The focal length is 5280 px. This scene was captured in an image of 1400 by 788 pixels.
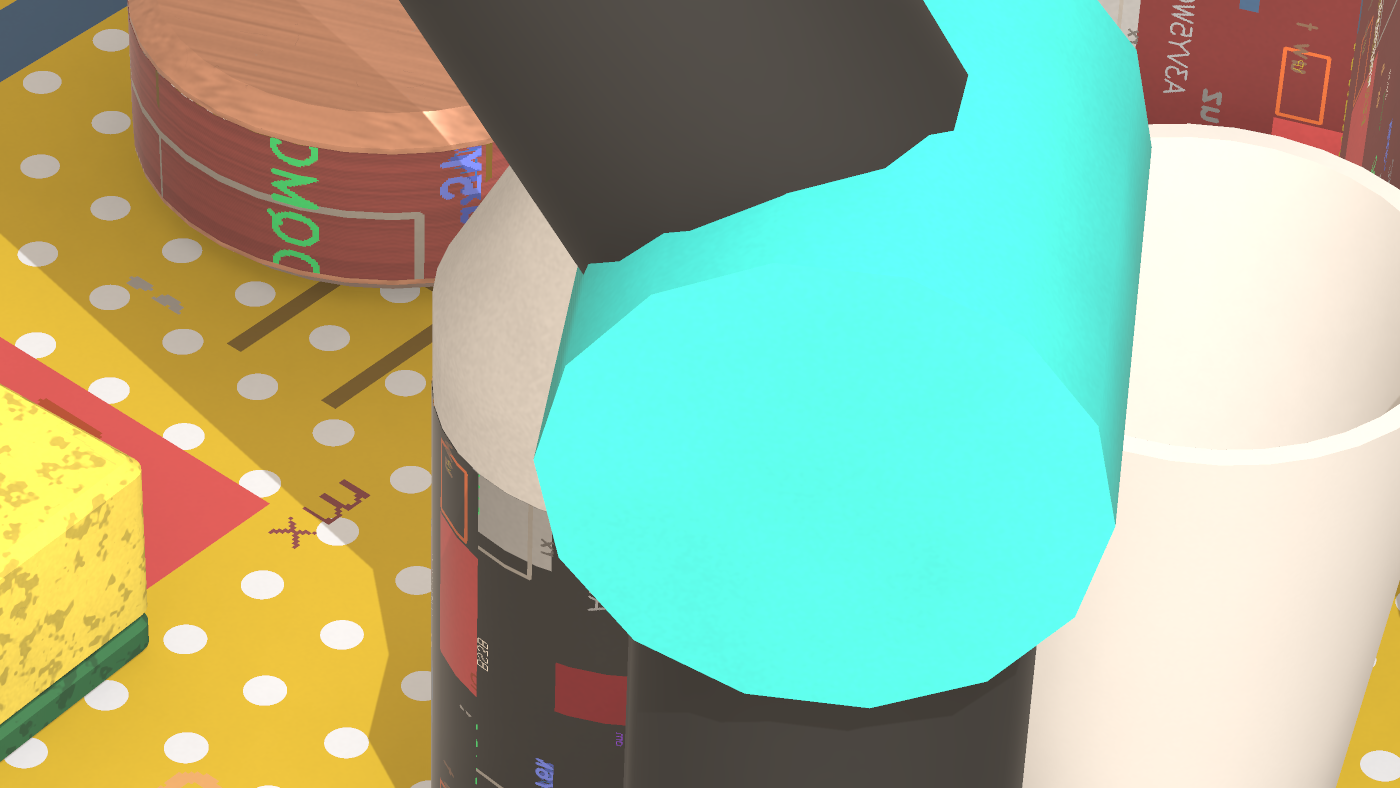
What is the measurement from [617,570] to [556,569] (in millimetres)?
120

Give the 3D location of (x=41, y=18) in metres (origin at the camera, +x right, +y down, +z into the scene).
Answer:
(-0.112, -0.064, 0.894)

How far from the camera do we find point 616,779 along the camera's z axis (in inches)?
27.33

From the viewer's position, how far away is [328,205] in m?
0.826

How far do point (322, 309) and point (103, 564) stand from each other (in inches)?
3.70

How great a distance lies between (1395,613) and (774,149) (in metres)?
0.282

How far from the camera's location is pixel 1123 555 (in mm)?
674

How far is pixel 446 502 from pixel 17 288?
6.81 inches

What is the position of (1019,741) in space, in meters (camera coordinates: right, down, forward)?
(0.036, 0.040, 0.602)

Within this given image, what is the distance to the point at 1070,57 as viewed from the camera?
1.858 feet

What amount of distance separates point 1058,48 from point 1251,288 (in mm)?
164

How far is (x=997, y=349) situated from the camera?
52.9 cm

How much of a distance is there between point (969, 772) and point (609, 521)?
64 millimetres

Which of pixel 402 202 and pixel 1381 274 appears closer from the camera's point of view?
pixel 1381 274

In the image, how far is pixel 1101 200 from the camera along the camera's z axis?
1.829 ft

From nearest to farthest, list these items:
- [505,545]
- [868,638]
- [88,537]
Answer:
[868,638] < [505,545] < [88,537]

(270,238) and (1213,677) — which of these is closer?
(1213,677)

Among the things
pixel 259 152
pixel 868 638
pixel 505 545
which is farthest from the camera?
pixel 259 152

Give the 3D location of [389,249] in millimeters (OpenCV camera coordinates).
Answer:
(-49, -23, 831)

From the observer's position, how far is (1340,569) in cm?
68.1

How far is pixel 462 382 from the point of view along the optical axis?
0.668 m

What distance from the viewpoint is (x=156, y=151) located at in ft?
2.774
